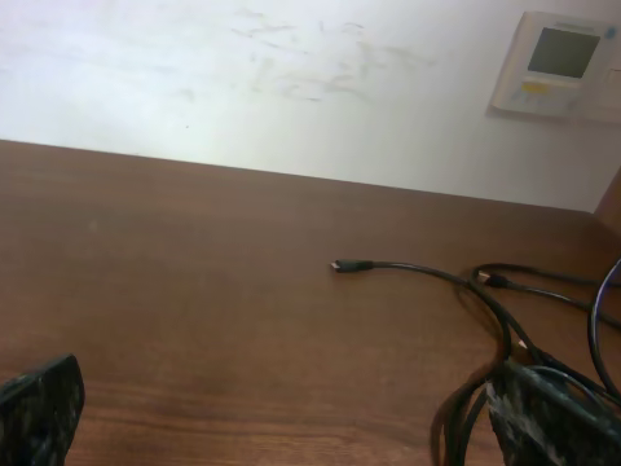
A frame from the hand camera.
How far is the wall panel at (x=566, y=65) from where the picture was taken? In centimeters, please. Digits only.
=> 56.5
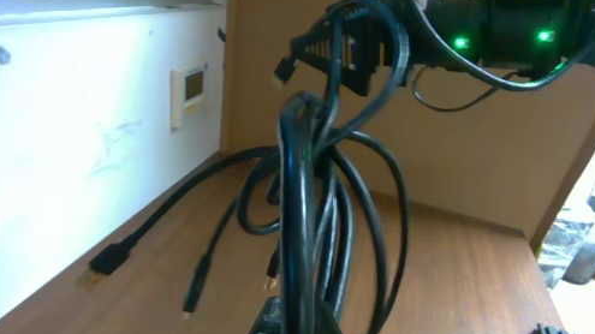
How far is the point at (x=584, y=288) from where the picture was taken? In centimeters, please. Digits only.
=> 220.3
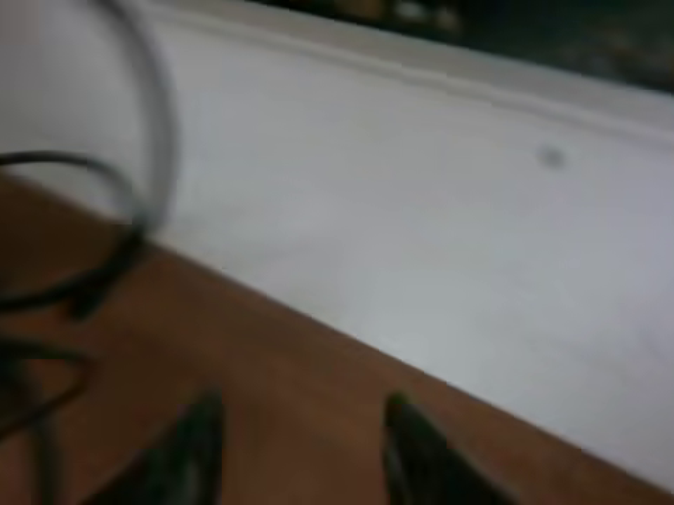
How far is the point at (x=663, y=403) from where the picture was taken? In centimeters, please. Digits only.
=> 49.1
